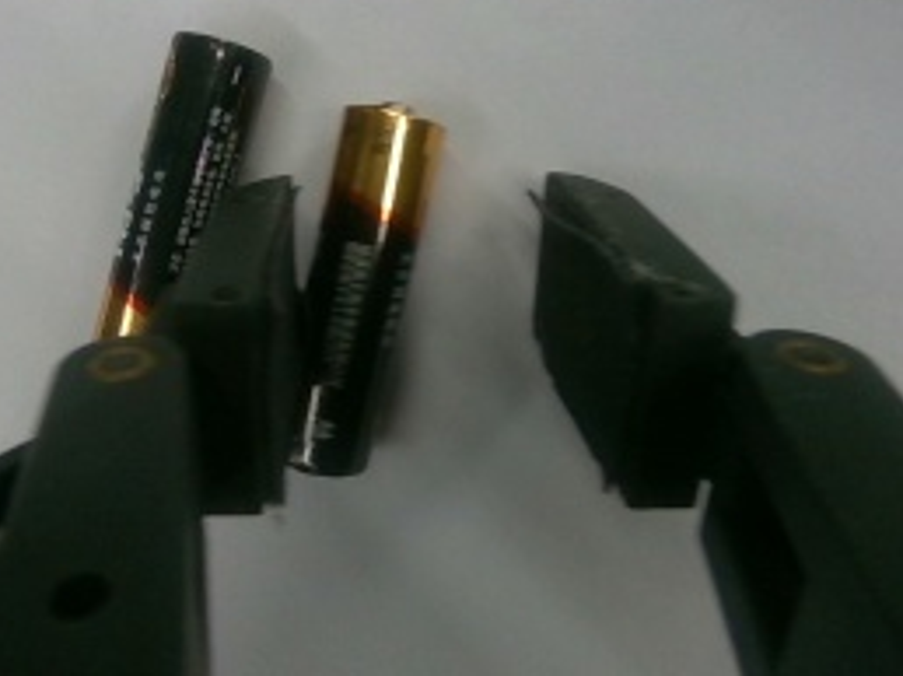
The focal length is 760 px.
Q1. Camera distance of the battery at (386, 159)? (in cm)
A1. 10.1

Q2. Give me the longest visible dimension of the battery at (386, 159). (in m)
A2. 0.050

